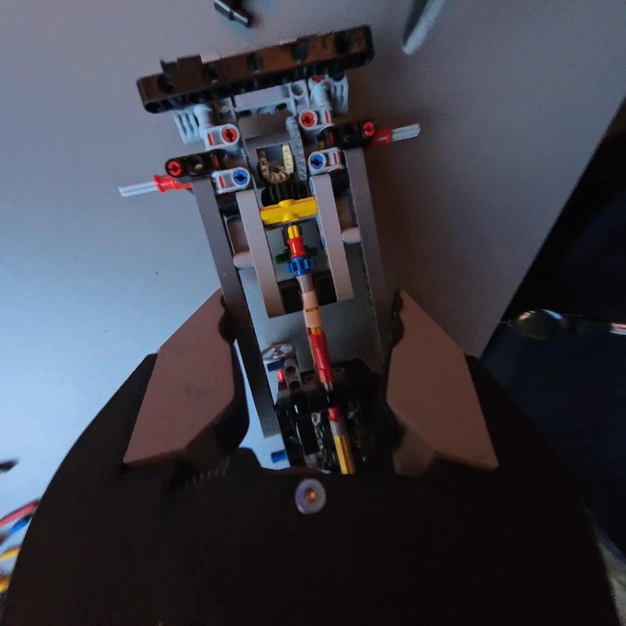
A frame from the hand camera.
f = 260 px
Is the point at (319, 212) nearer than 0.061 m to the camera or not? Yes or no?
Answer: No
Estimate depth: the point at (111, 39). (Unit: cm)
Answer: 12 cm
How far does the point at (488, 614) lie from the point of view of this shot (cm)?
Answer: 4 cm
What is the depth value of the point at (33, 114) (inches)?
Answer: 5 in
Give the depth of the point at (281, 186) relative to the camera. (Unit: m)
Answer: 0.11 m
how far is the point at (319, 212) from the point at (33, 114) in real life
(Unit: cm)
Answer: 15 cm
